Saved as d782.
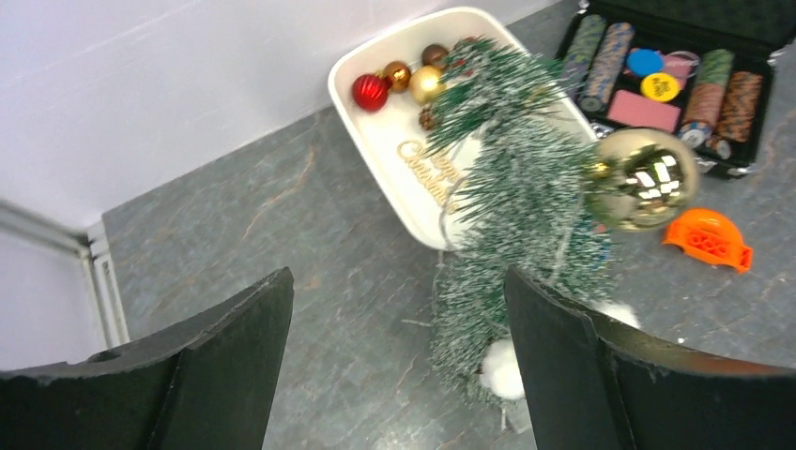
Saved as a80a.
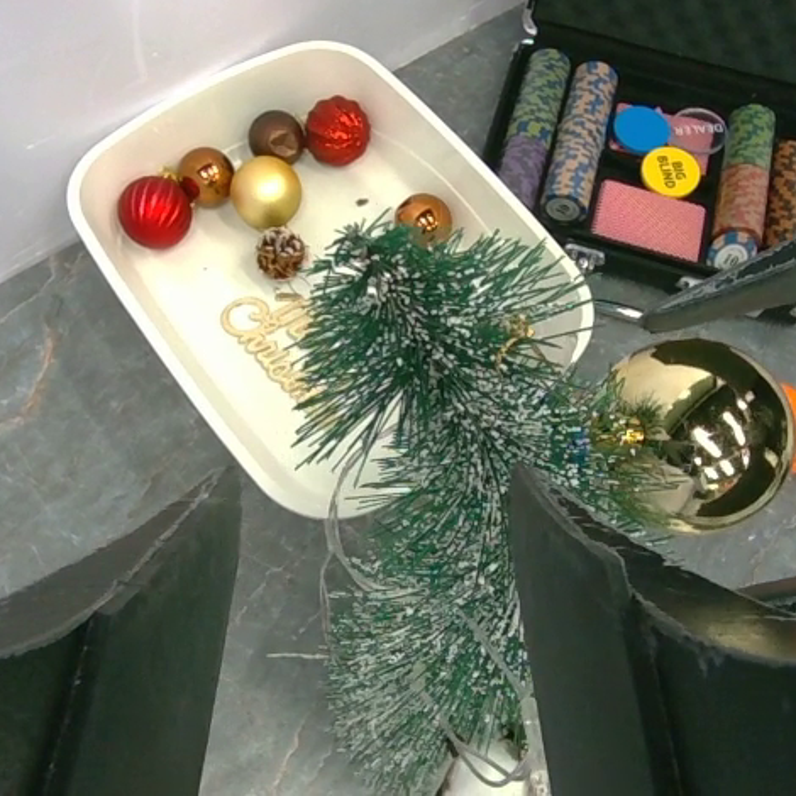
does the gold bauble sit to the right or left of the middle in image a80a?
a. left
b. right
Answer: a.
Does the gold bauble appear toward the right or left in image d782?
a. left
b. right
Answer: b.
